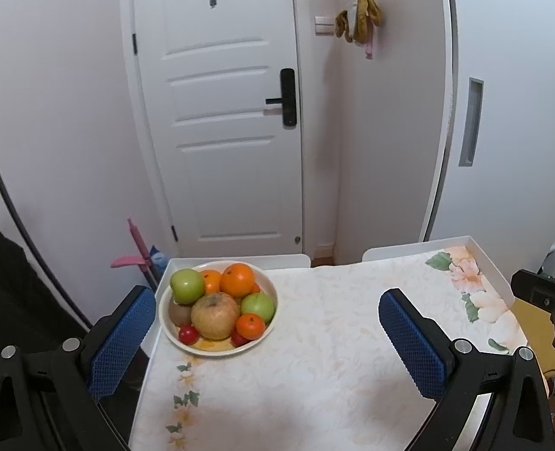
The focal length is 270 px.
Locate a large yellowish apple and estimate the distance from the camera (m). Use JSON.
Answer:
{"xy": [214, 315], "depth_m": 0.341}

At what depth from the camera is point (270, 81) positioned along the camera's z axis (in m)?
1.05

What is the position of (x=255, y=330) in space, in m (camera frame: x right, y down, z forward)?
(-0.028, 0.140, 0.335)

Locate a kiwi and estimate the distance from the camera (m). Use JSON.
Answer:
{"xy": [179, 313], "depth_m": 0.377}

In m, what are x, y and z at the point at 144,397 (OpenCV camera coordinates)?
(-0.182, 0.244, 0.280)

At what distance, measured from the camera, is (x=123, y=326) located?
0.08 m

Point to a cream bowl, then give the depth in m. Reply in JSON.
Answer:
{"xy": [211, 345], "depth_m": 0.361}

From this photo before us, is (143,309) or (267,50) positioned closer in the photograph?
(143,309)

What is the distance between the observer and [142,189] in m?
1.21

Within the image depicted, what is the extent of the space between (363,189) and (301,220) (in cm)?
54.5

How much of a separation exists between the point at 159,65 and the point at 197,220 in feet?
2.81

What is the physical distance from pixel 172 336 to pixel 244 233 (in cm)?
117.7

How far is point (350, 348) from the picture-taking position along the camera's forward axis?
353mm

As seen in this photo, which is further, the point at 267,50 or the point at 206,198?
the point at 206,198

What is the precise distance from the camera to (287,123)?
3.787ft

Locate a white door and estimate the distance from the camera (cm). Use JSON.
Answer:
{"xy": [223, 122], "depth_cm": 115.0}

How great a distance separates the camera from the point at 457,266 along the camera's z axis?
18.17 inches

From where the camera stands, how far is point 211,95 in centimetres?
107.7

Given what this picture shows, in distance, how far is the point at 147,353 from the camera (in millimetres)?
338

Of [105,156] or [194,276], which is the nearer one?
[194,276]

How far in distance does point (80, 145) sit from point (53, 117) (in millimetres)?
168
